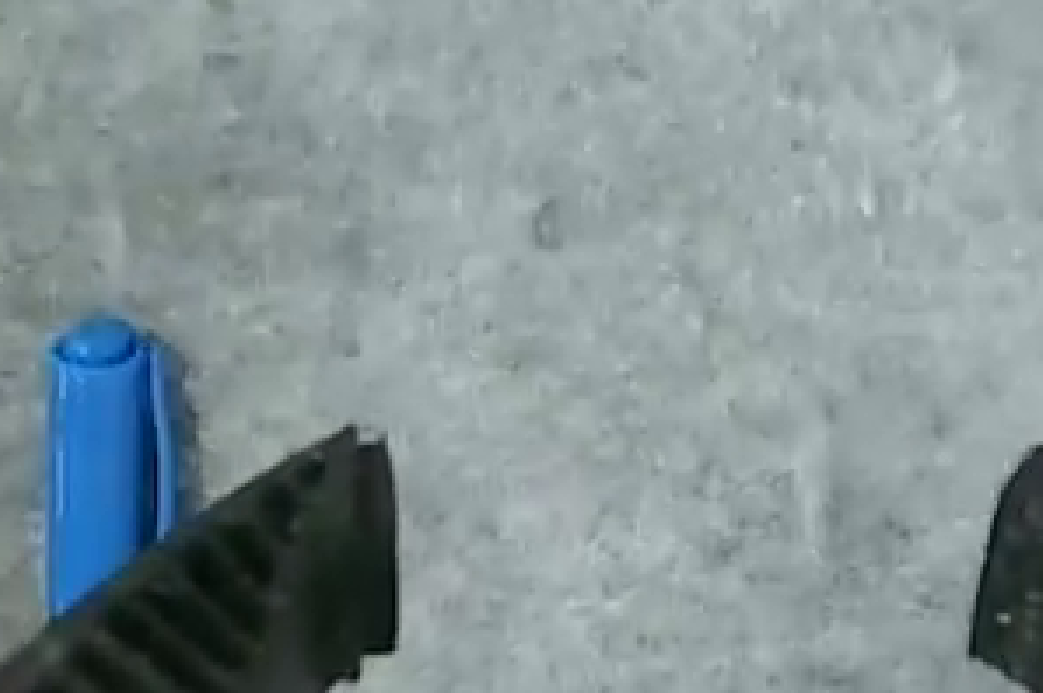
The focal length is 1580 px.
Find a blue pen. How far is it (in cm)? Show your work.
Location: (106, 446)
Edges: (50, 467), (176, 467)
Size in the image = 176 - 50 = 126 px
Real size ≈ 1.5 cm
Depth = focal length · real size / size in the image = 1580 · 1.5 / 126 = 18.8 cm
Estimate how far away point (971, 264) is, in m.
0.19
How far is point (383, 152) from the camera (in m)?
0.19
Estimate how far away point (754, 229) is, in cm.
18.8
